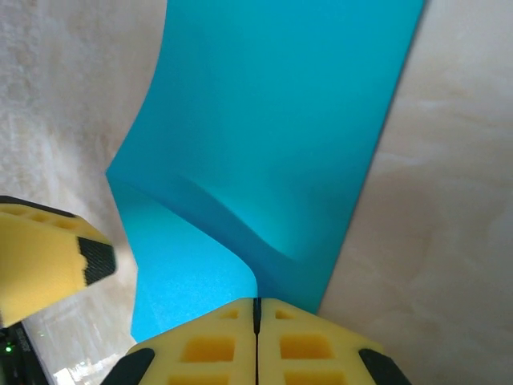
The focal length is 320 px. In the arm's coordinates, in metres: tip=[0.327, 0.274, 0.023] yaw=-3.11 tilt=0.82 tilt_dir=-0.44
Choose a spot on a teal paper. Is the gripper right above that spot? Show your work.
Teal paper: at (246, 150)
Going straight down, the gripper lands at: (281, 303)
Error right in the image ≈ -0.012 m
Error up in the image ≈ 0.048 m
Image right, in the arm's axes = (cos(yaw), sin(yaw)) = (cos(-3.11), sin(-3.11)) = (-1.000, -0.032)
Image up, in the arm's axes = (-sin(yaw), cos(yaw)) = (0.032, -1.000)
Move = error right · image right + error up · image up = -0.012 · (-1.000, -0.032) + 0.048 · (0.032, -1.000) = (0.014, -0.048) m
Goal = tip + move = (0.327, 0.274) + (0.014, -0.048) = (0.341, 0.226) m
Distance to move = √(0.014² + (-0.048)²) = 0.050 m
Lined up (within 0.02 m)? 0.050 ≥ 0.02, so no
